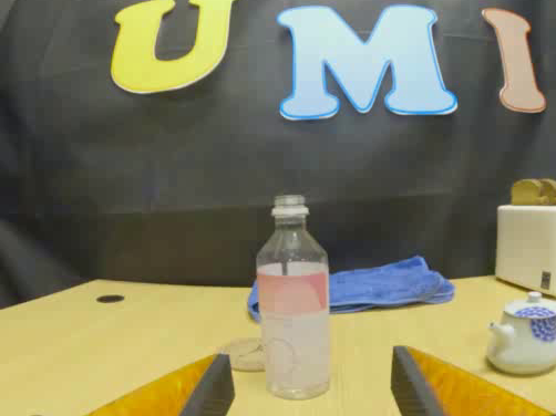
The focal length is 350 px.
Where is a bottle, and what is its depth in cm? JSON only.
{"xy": [294, 271], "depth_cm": 29.1}
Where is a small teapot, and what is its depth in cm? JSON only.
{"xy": [525, 349], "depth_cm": 26.1}
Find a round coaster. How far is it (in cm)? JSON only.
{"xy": [244, 349], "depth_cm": 42.2}
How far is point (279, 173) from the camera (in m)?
0.732
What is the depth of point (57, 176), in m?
0.735
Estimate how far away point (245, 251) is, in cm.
74.4
